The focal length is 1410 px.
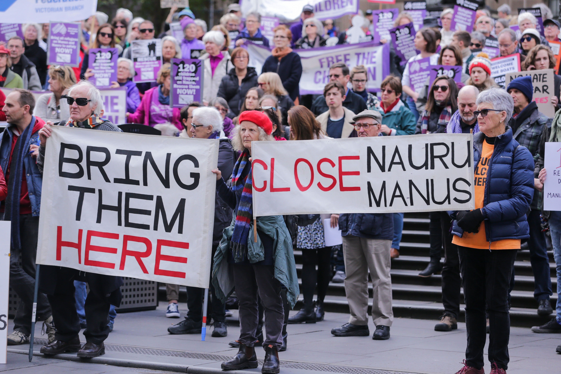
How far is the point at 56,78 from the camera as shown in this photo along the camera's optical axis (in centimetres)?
1886

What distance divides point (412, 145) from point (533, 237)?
4.41 meters

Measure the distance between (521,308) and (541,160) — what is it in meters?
2.51

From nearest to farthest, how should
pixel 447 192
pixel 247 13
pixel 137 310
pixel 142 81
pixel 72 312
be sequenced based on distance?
1. pixel 447 192
2. pixel 72 312
3. pixel 137 310
4. pixel 142 81
5. pixel 247 13

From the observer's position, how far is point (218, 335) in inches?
584

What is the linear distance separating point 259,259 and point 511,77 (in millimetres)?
7691

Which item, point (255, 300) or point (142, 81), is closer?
point (255, 300)

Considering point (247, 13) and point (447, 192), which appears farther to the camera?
point (247, 13)

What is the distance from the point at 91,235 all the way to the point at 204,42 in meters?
13.8

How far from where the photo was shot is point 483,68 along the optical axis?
1758 cm

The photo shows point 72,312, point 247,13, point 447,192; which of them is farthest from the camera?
point 247,13

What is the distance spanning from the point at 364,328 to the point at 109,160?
13.0 feet

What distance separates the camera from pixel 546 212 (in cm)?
1404

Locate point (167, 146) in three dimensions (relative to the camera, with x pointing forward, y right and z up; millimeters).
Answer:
(11836, -948, 342)

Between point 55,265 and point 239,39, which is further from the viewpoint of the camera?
point 239,39

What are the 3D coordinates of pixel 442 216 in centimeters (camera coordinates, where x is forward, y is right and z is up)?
(1502, 172, -32)

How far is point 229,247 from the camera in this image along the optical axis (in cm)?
1179

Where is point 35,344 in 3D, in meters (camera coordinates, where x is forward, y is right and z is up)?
(13.97, -2.42, -1.55)

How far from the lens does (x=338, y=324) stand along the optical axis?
53.7 ft

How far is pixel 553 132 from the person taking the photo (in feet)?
45.8

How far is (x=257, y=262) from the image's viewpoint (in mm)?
11430

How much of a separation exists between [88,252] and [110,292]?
0.62 m

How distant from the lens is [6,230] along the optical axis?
1186 cm
